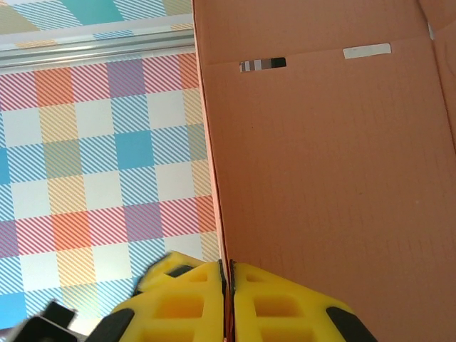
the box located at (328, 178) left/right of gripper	Right.
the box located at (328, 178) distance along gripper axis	4 cm.
